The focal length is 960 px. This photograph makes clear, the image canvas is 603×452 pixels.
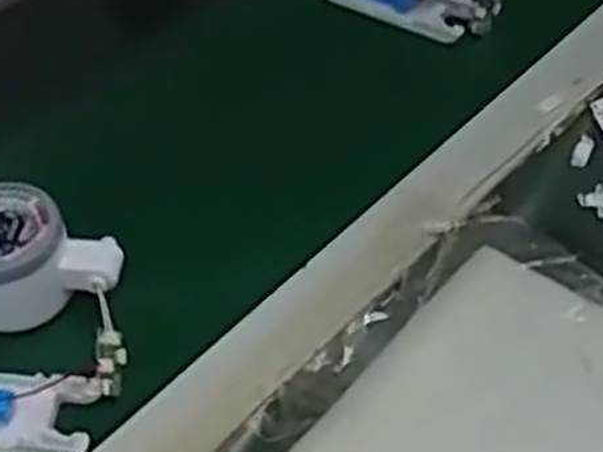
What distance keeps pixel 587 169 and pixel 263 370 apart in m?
0.228

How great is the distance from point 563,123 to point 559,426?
203 mm

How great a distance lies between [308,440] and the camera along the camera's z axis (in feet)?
1.411

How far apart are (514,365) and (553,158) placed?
148mm

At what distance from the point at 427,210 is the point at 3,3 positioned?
1.109 feet

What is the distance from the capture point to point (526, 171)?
1.780 feet

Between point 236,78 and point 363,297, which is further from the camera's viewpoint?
point 236,78

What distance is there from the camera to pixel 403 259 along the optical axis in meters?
0.495

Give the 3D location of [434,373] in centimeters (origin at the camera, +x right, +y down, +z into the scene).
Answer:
(6.2, 6.9, 45.8)

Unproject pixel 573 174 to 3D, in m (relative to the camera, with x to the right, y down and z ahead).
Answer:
(0.155, -0.030, 0.554)

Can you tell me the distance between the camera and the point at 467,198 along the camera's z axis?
1.743 feet

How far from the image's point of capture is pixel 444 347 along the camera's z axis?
1.533ft

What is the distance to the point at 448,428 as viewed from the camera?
0.435 meters

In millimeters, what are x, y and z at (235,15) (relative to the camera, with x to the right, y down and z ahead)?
(-46, -148, 669)

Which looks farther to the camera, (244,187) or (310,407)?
(244,187)

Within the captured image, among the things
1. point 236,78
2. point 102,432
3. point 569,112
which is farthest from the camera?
point 236,78

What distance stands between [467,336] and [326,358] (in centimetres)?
6.9

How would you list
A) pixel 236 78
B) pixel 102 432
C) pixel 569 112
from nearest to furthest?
pixel 102 432
pixel 569 112
pixel 236 78

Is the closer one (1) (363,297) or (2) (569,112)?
(1) (363,297)

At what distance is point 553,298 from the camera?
48.9 cm

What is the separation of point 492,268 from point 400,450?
0.122 m

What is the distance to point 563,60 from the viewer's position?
607 millimetres

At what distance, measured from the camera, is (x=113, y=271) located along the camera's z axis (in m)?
0.471
